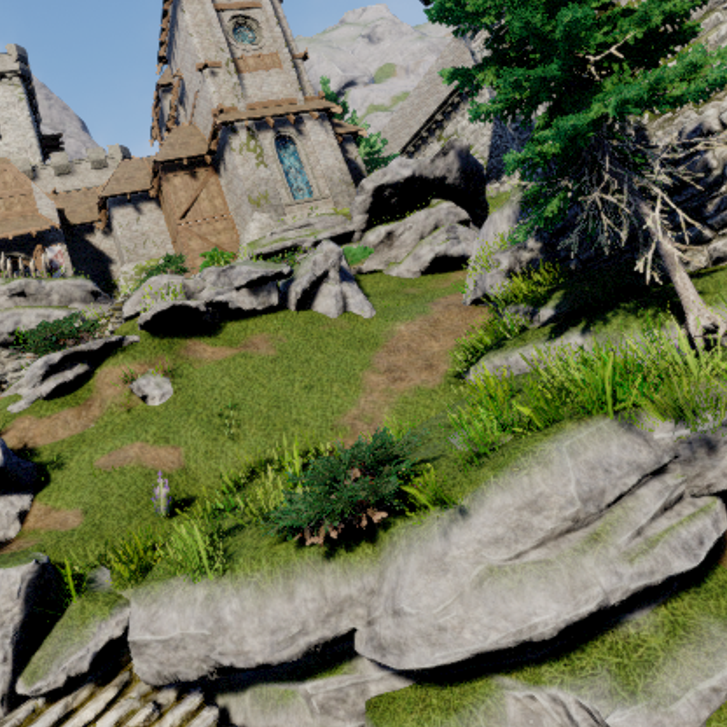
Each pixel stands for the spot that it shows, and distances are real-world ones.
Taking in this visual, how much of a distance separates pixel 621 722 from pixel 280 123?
2843 cm

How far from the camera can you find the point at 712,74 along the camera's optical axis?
818cm

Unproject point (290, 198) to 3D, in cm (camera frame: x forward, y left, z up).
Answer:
(2750, 376, 849)

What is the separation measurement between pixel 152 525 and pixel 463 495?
21.8ft

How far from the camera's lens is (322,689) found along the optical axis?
728cm

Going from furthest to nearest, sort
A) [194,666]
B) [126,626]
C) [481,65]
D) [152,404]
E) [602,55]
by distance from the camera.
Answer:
1. [152,404]
2. [481,65]
3. [602,55]
4. [126,626]
5. [194,666]

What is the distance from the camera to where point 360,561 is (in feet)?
22.8

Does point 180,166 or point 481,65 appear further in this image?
point 180,166

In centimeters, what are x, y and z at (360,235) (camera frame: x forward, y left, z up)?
(2555, 22, 603)

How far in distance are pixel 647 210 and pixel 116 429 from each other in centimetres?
1185

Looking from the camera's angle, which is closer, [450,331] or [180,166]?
[450,331]

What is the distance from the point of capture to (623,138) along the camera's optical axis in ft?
35.8

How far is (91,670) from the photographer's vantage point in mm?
8092

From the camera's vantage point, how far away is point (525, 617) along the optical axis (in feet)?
19.1

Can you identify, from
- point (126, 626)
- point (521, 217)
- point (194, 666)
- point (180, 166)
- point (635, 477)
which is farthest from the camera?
point (180, 166)

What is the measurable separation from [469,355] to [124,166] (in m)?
27.3

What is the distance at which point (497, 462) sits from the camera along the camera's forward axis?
268 inches

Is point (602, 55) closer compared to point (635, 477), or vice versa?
point (635, 477)

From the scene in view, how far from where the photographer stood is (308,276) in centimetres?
1808

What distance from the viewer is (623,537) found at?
5.98m

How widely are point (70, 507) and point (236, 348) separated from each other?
6.70m

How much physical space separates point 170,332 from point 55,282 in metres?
8.28

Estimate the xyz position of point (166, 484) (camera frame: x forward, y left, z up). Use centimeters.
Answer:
(1079, 387, -232)
